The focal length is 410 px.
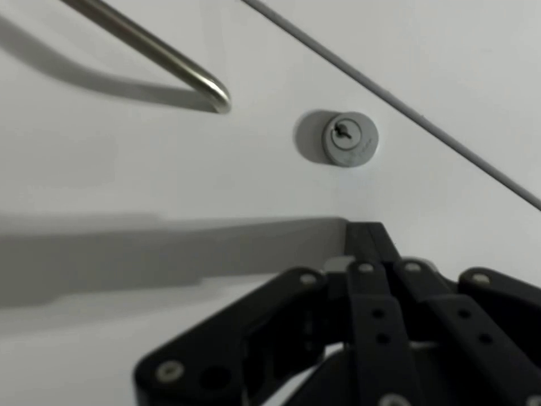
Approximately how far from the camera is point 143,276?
179 millimetres

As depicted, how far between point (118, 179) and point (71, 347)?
0.249 feet

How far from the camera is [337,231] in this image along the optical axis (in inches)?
7.06

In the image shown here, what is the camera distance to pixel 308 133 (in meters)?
0.176

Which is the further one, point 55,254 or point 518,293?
point 55,254

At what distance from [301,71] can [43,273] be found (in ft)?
0.450

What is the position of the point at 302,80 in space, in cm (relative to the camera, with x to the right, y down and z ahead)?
(1.3, -5.1, 17.3)

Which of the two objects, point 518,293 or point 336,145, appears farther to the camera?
point 336,145

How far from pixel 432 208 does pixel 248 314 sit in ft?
0.370

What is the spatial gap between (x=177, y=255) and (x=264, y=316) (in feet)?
0.281

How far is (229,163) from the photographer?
0.175m

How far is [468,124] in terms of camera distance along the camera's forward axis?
7.03 inches

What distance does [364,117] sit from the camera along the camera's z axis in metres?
0.173

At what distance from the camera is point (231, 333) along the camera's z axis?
9.7 centimetres

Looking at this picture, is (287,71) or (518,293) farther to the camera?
(287,71)

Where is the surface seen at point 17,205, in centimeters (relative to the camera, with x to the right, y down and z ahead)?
(-10.3, 0.1, 17.4)

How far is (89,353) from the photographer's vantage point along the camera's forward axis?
7.18 inches

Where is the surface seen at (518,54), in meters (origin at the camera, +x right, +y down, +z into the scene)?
(0.109, -0.065, 0.178)

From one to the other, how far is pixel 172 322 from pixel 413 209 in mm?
117

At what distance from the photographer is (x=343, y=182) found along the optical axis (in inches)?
7.02

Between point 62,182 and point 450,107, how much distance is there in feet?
0.549
